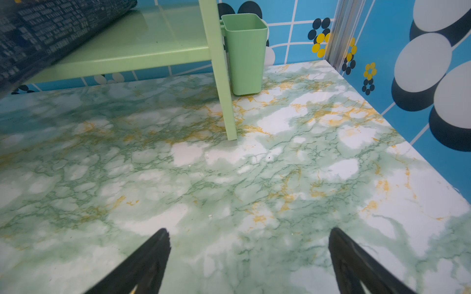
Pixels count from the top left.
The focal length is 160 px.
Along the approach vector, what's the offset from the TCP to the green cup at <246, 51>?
21 centimeters
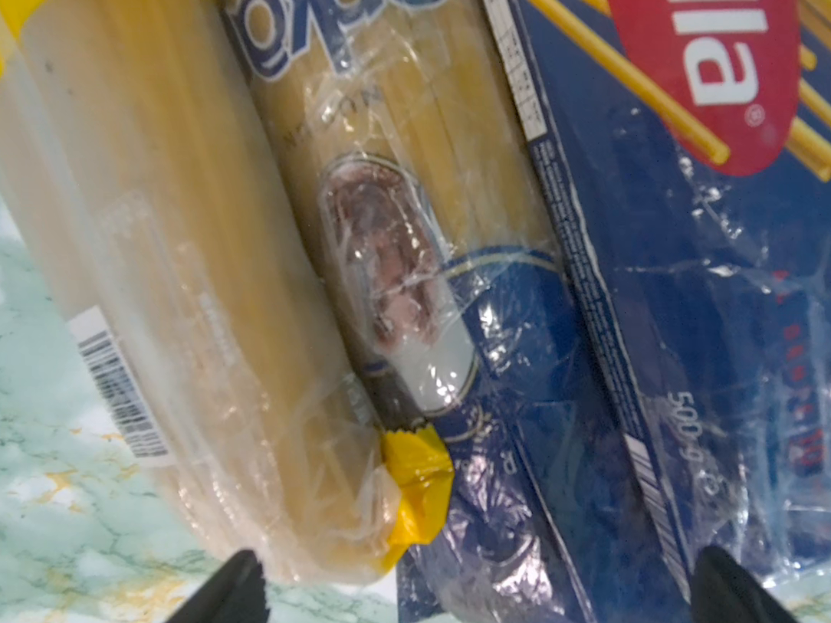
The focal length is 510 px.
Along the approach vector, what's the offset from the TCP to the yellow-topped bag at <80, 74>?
3 centimeters
